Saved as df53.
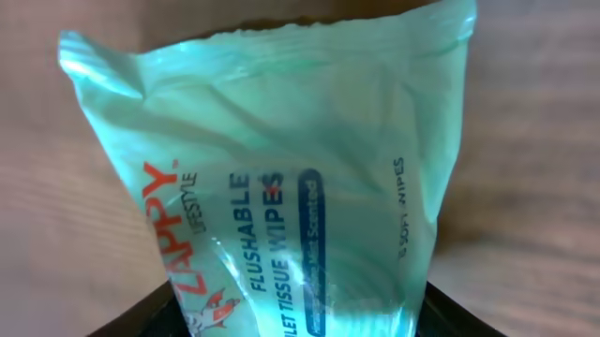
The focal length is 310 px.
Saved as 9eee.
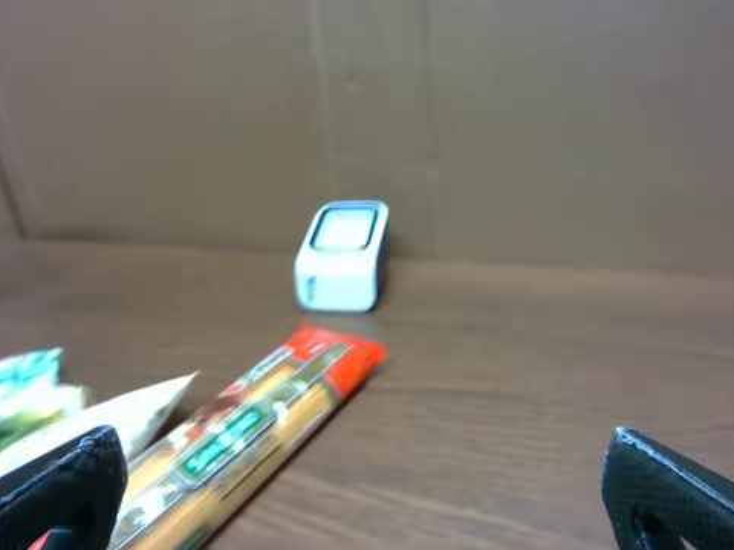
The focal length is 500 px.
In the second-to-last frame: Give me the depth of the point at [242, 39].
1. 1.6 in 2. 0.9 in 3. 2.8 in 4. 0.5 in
3.
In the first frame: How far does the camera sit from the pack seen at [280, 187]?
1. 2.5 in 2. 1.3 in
1.
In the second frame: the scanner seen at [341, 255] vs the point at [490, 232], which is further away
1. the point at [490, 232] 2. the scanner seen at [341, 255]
1.
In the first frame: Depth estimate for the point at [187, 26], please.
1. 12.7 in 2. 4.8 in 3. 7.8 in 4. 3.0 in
4.
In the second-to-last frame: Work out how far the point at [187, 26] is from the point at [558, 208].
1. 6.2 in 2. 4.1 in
2.
